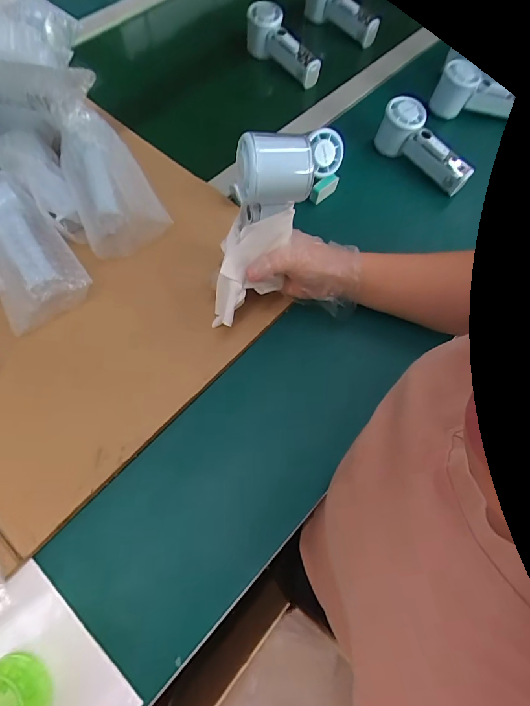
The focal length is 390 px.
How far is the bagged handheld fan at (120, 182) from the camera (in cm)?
47.5
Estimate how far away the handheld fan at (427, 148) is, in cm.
57.6
